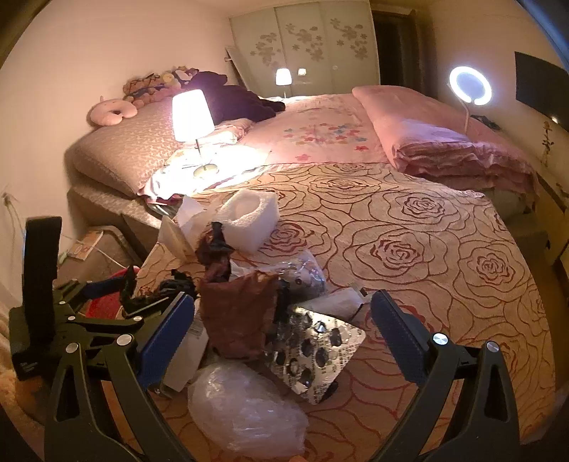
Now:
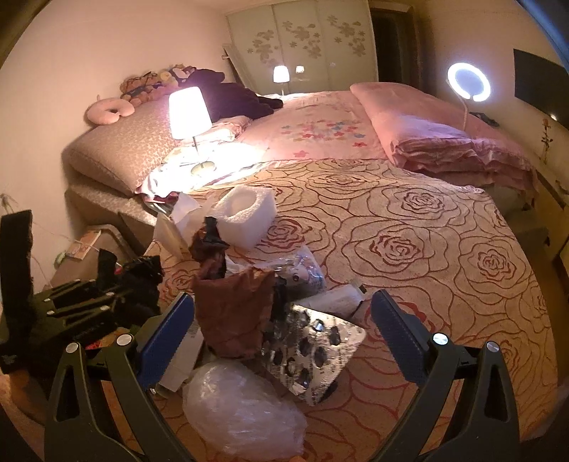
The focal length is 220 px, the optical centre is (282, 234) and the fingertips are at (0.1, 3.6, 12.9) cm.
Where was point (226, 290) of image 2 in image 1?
[232, 292]
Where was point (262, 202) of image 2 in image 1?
[266, 207]
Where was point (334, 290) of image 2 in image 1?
[336, 293]
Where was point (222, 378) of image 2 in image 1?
[226, 378]
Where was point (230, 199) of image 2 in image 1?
[234, 203]
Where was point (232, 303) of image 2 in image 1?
[237, 305]
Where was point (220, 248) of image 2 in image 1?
[226, 252]
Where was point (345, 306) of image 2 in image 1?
[346, 309]
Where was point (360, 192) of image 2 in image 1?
[361, 197]
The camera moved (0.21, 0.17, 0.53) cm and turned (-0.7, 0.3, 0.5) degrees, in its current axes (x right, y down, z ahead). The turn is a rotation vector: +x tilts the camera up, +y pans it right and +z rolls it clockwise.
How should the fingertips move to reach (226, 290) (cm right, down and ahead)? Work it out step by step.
In image 1: (232, 292)
Lens distortion: small
Corrected for the turn = (232, 292) rotated by (0.7, -0.3, -0.5) degrees = (231, 290)
Disparity in x = 231 - 226 = 5 px, too small to triangulate
Depth by eye ≈ 13.9 cm
Right of the camera ≈ -3.7 cm
Down from the camera ≈ 3.7 cm
From the fingertips = (right, down, depth) - fingertips = (-3.7, 3.7, 13.9) - (0.1, 3.6, 12.9) = (-3.8, 0.1, 1.0) cm
Between the fingers? maybe
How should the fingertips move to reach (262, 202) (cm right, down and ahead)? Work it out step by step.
In image 1: (266, 207)
Lens distortion: small
Corrected for the turn = (266, 207) rotated by (0.7, -0.3, -0.5) degrees = (265, 204)
Disparity in x = 265 - 262 = 3 px, too small to triangulate
Depth by eye ≈ 27.1 cm
Right of the camera = (x - centre x) · depth / focal length = (262 - 282) · 27.1 / 220 = -2.5 cm
Down from the camera = (y - centre y) · depth / focal length = (202 - 234) · 27.1 / 220 = -3.9 cm
From the fingertips = (right, down, depth) - fingertips = (-2.5, -3.9, 27.1) - (0.1, 3.6, 12.9) = (-2.6, -7.5, 14.2) cm
Between the fingers? no
